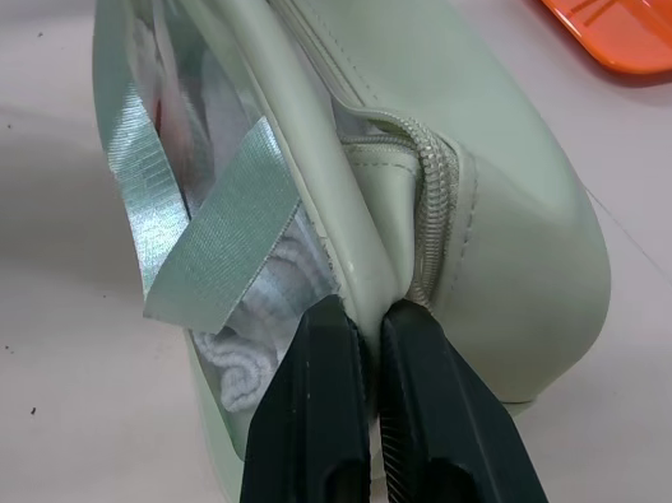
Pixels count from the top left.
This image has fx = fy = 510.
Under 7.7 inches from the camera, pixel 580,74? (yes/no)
No

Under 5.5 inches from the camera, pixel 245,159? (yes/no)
Yes

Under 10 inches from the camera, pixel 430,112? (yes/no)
Yes

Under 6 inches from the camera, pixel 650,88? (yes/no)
No

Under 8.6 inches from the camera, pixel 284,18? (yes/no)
Yes

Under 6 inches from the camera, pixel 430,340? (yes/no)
Yes

